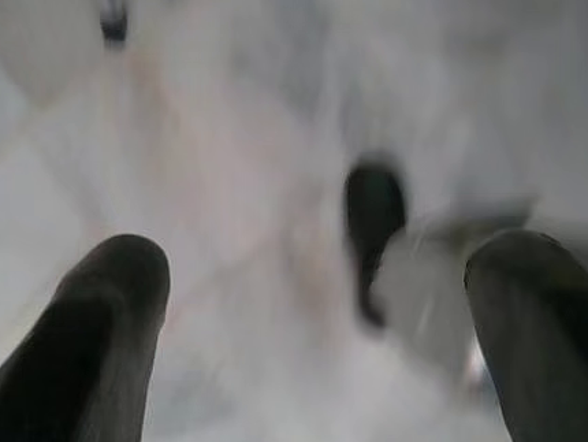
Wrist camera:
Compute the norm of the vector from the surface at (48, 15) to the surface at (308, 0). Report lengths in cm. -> 28.2cm
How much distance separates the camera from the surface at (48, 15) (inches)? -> 23.3in
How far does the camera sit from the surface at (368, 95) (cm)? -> 60.5cm
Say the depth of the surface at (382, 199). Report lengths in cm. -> 60.6cm
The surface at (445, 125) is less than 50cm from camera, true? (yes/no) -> No
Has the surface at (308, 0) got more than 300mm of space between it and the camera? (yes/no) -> Yes
